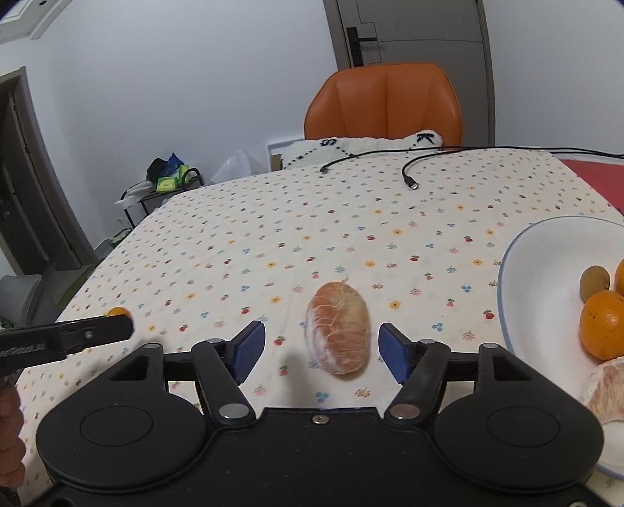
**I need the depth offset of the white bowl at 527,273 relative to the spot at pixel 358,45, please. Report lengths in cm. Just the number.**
-108.0

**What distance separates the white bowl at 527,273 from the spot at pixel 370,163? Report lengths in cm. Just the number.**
32.5

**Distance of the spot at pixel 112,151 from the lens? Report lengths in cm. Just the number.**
168.9

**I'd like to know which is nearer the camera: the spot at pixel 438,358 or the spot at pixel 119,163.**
spot at pixel 438,358

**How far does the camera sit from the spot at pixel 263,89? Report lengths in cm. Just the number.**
143.8

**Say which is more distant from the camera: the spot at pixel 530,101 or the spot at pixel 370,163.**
spot at pixel 530,101

